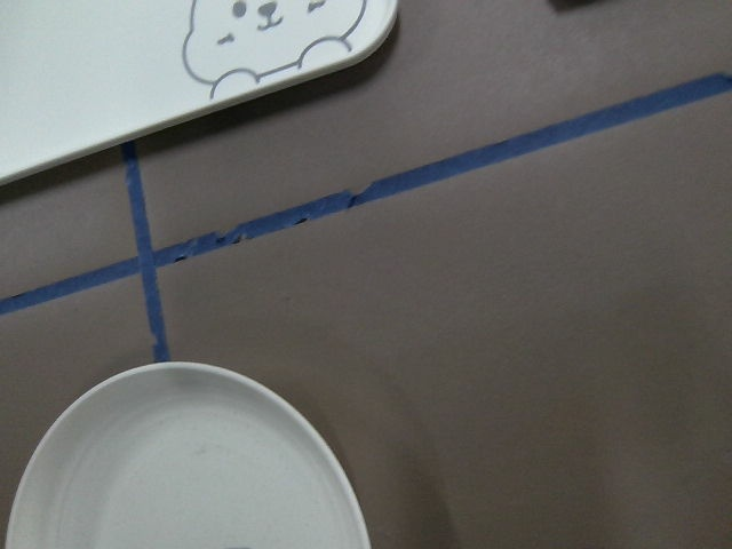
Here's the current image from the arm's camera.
How far away does the spot at x=524, y=380 sit from the point where this was shot? Reply in plain English.
Looking through the camera, the spot at x=524, y=380 is about 25.7 centimetres away.

Does the spot at x=701, y=430 lie farther from the camera than the spot at x=176, y=34?
no

Answer this for the image: the spot at x=16, y=195 closer to the camera than the spot at x=502, y=191?
no

Estimate how far from the lens the spot at x=247, y=531 is. Reply in plain English.
In camera coordinates, the spot at x=247, y=531 has a depth of 27.5 centimetres.

I need to know if the spot at x=511, y=308 is closer than 60 centimetres to the camera.
yes

how far the spot at x=502, y=191 from the spot at x=701, y=430
Reply in plain English.
Between the spot at x=502, y=191 and the spot at x=701, y=430, the distance is 14.3 centimetres.

